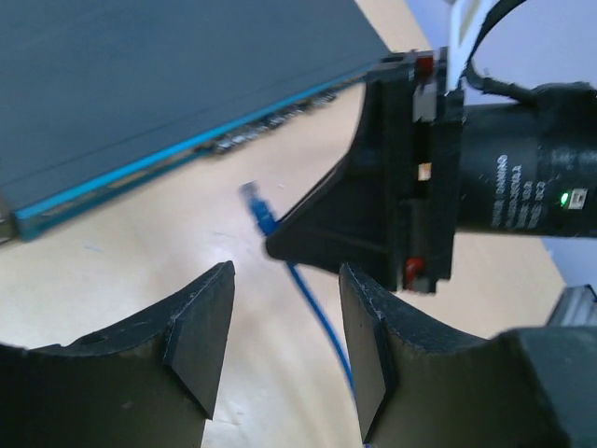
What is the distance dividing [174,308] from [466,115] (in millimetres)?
125

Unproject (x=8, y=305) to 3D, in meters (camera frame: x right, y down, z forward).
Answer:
(-0.165, 0.043, 0.204)

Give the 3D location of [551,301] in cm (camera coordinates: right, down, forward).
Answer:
(39.9, 11.4, 57.5)

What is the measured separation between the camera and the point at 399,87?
12.8cm

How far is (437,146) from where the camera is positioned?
12.6 cm

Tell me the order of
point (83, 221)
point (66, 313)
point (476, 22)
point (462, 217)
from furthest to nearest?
point (83, 221) → point (66, 313) → point (462, 217) → point (476, 22)

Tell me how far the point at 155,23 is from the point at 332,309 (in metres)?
0.273

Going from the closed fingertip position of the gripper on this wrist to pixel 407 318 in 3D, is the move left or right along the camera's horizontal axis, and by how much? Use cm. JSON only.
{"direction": "right", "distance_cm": 3.1}

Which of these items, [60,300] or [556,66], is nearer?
[60,300]

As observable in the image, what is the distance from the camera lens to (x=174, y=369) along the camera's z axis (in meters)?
0.079

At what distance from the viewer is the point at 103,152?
0.723ft

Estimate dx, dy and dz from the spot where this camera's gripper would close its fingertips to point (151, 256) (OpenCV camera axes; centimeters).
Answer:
(-10.0, 0.3, 10.7)

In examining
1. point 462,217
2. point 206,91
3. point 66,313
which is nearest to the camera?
point 462,217

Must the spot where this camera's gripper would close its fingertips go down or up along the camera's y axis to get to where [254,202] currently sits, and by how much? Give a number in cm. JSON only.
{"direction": "up", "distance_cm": 3.2}

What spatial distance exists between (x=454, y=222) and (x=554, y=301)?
575 millimetres

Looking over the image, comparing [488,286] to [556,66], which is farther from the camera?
[556,66]

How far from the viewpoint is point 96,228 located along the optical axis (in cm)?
24.3

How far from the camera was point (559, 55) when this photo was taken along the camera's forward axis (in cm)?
55.1

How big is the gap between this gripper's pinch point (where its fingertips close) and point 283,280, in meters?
0.164

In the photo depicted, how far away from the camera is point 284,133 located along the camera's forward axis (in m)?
0.370

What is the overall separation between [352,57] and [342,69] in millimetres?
32

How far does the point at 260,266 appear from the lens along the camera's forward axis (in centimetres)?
30.2

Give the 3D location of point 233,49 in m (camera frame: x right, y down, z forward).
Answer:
(-0.058, -0.155, 0.311)

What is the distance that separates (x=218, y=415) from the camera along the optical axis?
9.67 inches

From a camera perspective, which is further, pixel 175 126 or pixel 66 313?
pixel 175 126

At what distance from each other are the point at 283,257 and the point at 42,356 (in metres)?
0.163

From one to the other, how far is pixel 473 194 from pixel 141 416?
128 millimetres
